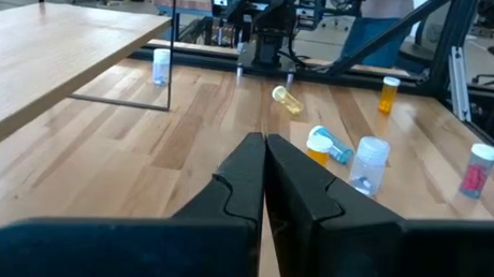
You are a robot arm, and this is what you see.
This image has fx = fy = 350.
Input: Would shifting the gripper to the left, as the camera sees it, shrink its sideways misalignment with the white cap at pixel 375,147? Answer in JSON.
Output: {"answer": "no"}
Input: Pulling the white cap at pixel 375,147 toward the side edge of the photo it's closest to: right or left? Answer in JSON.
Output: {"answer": "right"}
